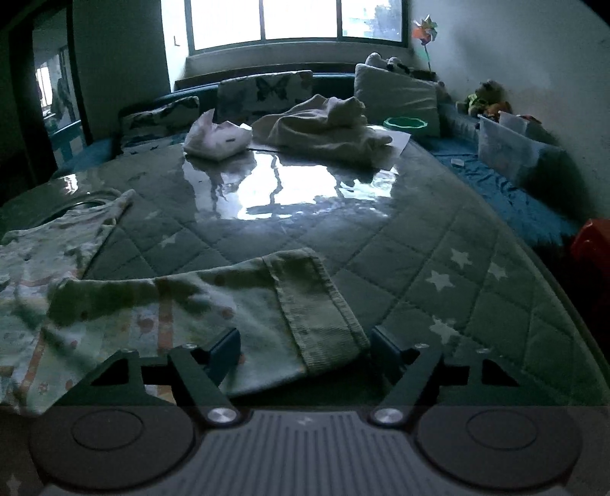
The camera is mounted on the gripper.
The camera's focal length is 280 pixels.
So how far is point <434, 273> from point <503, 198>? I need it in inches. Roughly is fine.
41 inches.
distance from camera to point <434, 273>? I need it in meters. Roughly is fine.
0.21 meters.
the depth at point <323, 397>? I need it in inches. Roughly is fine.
6 inches.
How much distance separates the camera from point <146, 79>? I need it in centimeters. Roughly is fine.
147 centimeters.
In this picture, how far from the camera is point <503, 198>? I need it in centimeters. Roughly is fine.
91 centimeters.
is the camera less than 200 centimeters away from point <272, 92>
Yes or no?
Yes.
